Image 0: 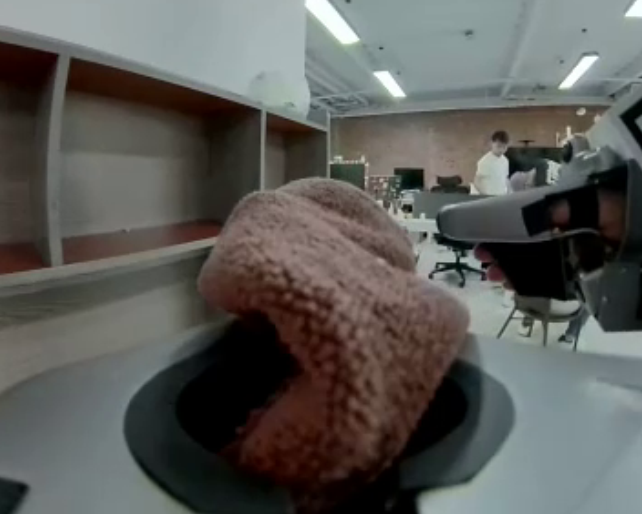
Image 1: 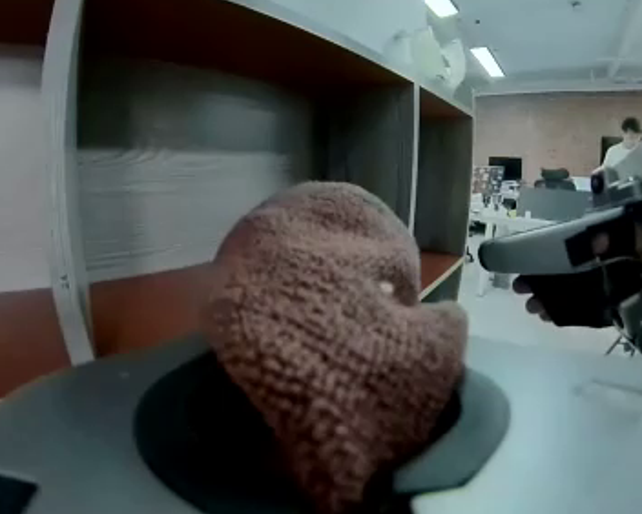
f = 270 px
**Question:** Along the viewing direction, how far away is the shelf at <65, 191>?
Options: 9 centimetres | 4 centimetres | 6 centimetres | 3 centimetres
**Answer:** 9 centimetres

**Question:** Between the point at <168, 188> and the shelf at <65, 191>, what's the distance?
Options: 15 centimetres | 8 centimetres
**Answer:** 15 centimetres

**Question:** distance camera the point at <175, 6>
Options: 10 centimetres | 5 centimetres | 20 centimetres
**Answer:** 10 centimetres

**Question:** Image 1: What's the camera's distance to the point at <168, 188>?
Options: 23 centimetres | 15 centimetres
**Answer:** 23 centimetres

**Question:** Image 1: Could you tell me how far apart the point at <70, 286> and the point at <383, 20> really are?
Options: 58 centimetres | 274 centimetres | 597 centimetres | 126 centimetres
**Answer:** 58 centimetres

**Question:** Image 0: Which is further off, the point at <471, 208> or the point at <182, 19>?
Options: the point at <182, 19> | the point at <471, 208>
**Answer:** the point at <182, 19>

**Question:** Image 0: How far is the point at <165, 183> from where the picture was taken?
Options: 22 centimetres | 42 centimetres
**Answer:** 42 centimetres

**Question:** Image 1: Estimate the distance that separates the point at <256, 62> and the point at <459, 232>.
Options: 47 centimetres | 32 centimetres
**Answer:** 47 centimetres

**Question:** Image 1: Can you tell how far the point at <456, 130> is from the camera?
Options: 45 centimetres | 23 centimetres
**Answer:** 45 centimetres

